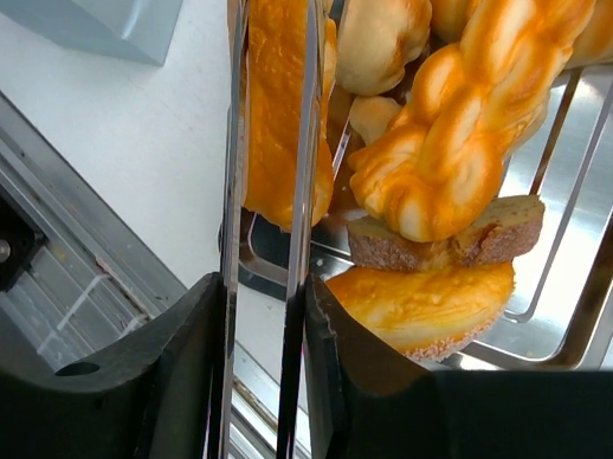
<question>I'd like to know the distance between the long orange loaf near (279, 86) and the bun near (382, 15).
[1] 13.5 cm
[2] 9.6 cm</question>
<answer>[1] 13.5 cm</answer>
<question>Determine whether the bun near (382, 15) is positioned at a distance of less than 40 cm from the camera.
[1] Yes
[2] No</question>
<answer>[1] Yes</answer>
<question>How much distance separates the camera from the brown-crusted slice near (447, 246)?
[1] 12.1 cm
[2] 25.2 cm</question>
<answer>[2] 25.2 cm</answer>
